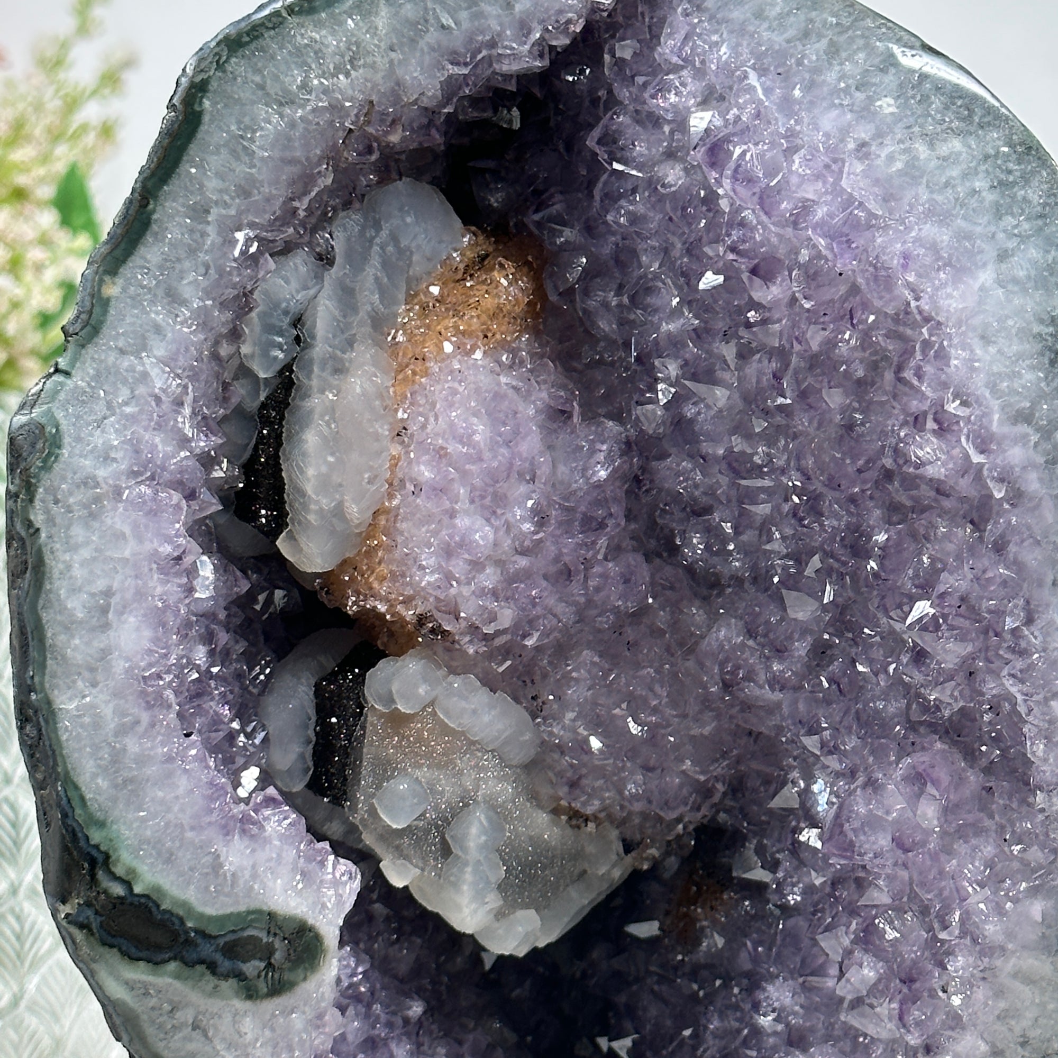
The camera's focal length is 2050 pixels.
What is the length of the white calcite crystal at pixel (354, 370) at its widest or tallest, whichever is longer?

50 mm

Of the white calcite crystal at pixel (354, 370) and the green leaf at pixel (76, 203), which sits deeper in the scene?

The green leaf

